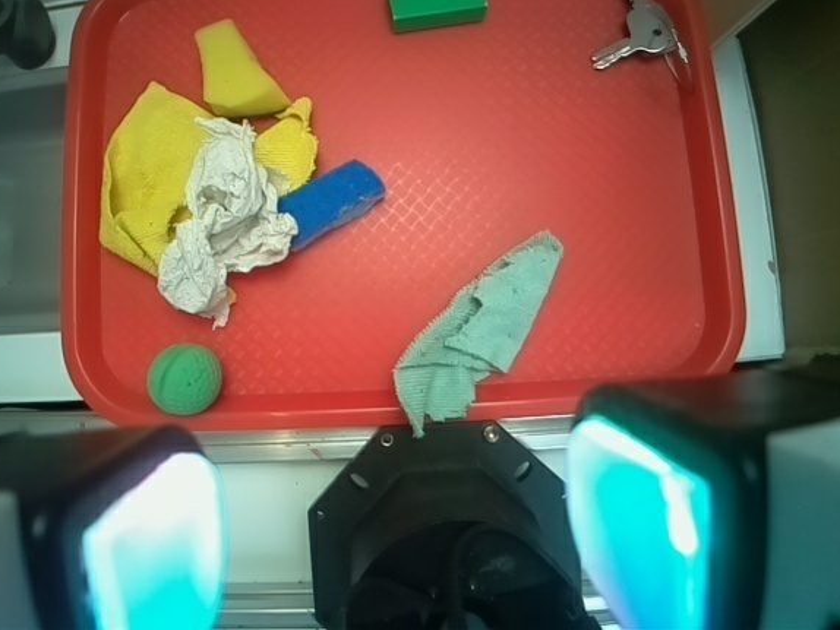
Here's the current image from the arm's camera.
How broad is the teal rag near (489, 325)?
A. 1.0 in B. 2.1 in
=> B.
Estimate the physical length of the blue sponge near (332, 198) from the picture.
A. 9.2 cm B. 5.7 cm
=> B.
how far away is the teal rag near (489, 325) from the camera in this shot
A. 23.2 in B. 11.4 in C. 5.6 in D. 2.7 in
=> B.
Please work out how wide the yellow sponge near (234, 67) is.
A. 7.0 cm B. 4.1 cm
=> B.
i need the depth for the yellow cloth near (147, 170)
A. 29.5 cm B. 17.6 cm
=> A.
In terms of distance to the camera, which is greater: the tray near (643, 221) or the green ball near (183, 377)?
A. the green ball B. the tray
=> B.
